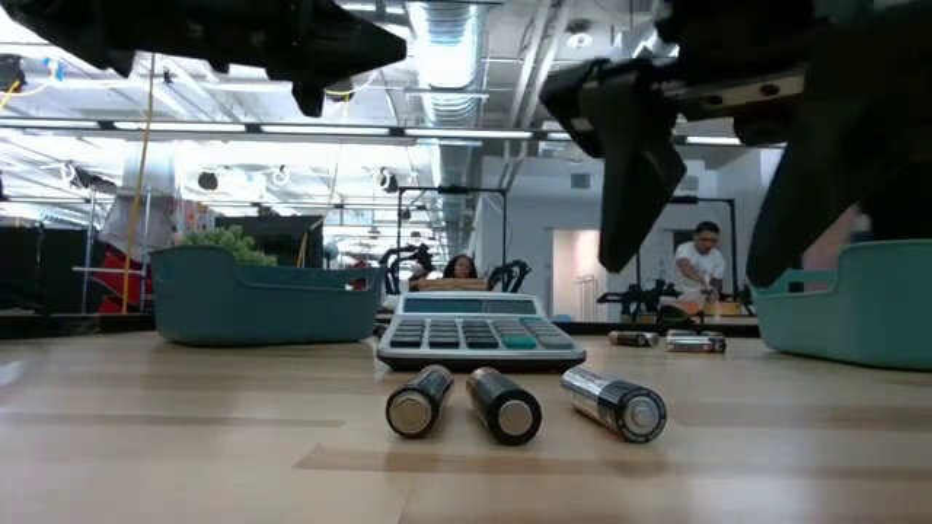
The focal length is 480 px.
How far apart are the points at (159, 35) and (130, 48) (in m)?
0.038
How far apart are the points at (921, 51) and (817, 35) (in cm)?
2.5
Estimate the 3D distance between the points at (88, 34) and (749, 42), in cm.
40.3
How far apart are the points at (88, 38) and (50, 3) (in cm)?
3.9
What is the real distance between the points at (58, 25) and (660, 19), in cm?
39.8
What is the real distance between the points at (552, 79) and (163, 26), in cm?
28.0
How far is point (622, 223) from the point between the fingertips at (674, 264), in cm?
2.9
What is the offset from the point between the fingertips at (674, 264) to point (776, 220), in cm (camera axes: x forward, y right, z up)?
-2.6, 1.9, 1.3
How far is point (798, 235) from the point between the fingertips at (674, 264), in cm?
3.7
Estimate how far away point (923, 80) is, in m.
0.134
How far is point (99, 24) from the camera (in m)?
0.326
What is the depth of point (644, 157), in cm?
20.1
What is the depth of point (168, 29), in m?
0.331
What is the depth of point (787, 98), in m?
0.185
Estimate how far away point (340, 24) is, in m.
0.349
